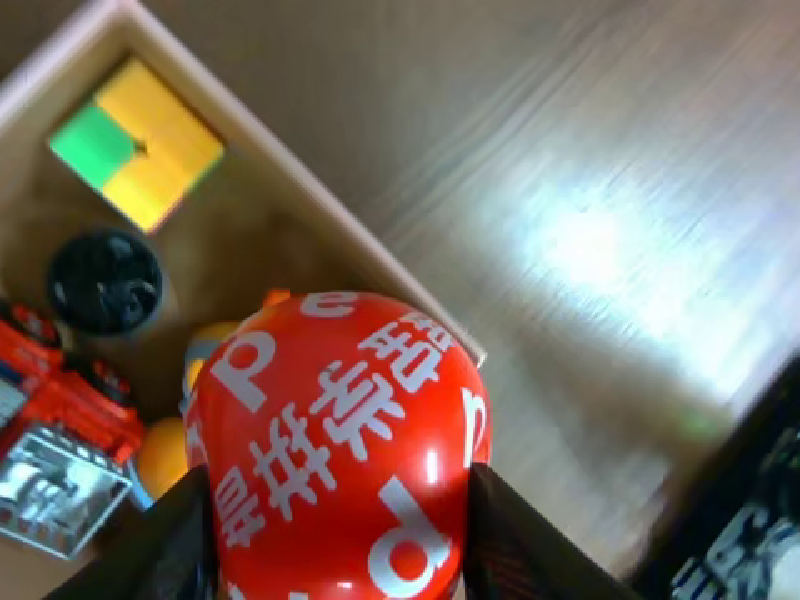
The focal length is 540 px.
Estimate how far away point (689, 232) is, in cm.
37.7
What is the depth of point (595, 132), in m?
0.343
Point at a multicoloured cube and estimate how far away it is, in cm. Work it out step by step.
Pixel: (134, 142)
Edge pixels: (97, 190), (180, 102)
Size in pixels = sqrt((180 - 97)^2 + (190 - 102)^2) = 121 px
Actual size: about 4.9 cm
Depth = focal length * actual size / size in pixels = 540 * 4.9 / 121 = 21.9 cm
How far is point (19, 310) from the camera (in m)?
0.246
